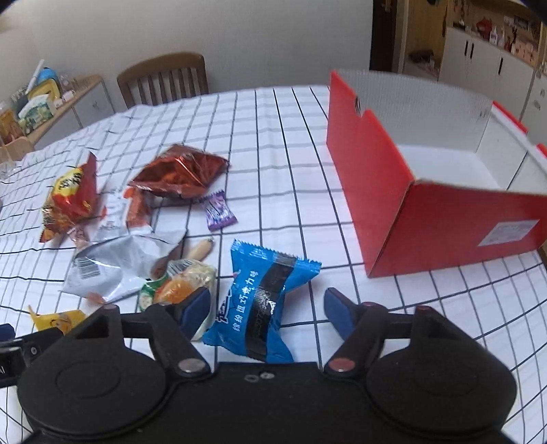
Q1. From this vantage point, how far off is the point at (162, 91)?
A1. The point at (162, 91) appears at a camera distance of 95.7 cm.

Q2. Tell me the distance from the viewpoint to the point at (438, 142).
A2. The z-distance from the camera to the point at (438, 142) is 30.7 cm.

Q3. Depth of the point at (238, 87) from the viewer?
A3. The depth of the point at (238, 87) is 103.5 cm.

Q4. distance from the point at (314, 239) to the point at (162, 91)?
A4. The point at (314, 239) and the point at (162, 91) are 110.8 cm apart.

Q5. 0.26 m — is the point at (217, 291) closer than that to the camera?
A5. yep

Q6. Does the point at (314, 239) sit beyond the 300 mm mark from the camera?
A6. nope

